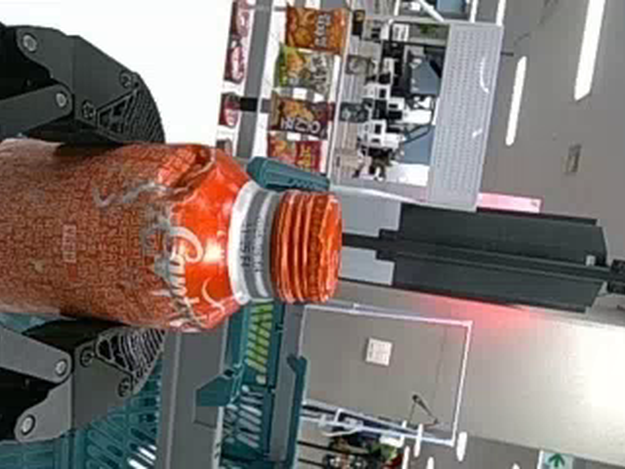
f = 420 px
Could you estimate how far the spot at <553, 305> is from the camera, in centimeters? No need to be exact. 154 cm
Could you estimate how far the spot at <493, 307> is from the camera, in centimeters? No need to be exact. 218 cm
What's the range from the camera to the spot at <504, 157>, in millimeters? 5733 mm
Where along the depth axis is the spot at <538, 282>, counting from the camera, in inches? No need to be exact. 59 in
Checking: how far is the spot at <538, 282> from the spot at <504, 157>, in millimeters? 4770 mm
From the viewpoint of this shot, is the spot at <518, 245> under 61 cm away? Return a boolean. False
